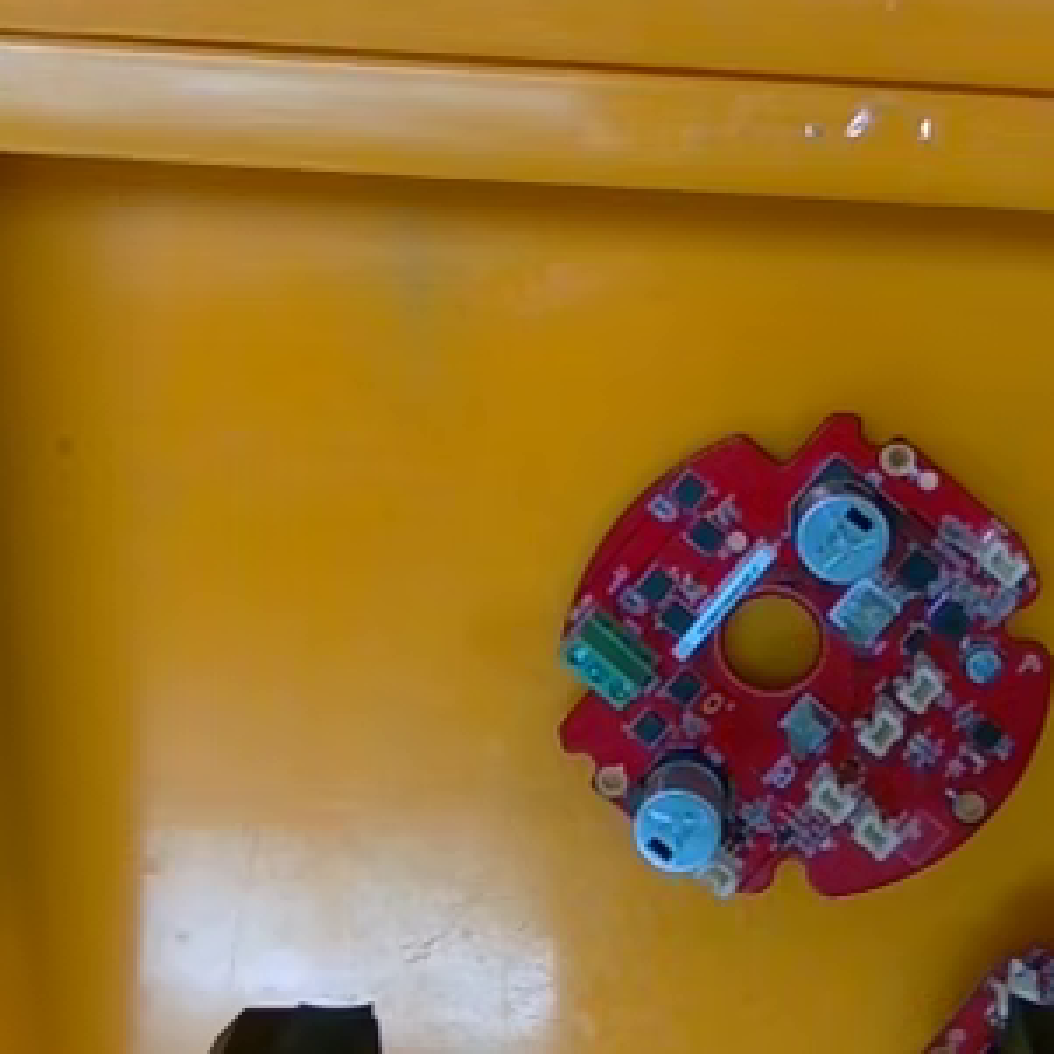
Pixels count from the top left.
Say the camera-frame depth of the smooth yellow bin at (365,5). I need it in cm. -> 18 cm.
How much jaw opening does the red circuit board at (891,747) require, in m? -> 0.09 m.
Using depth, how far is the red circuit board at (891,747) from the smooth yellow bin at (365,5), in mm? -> 165 mm.
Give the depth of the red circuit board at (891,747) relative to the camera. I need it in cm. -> 26 cm.
